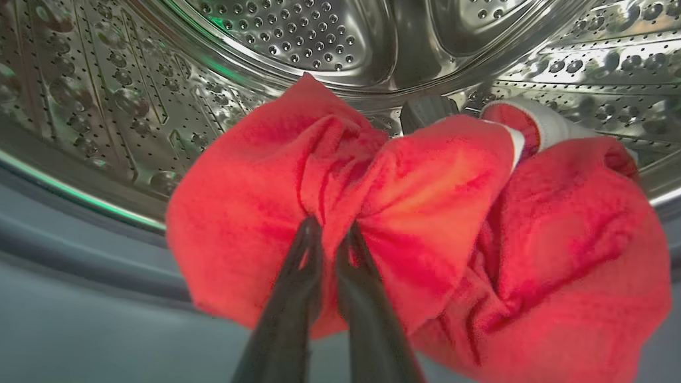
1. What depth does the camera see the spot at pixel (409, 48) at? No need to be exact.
36 centimeters.
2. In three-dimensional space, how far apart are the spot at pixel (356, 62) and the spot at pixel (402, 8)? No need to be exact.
7 centimeters.
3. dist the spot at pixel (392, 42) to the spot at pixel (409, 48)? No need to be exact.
2 centimeters.
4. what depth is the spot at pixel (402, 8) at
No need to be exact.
33 centimeters.
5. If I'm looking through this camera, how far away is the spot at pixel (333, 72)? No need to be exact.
38 centimeters.
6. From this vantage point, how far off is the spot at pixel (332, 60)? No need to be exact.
37 centimeters.
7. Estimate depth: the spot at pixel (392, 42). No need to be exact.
36 centimeters.
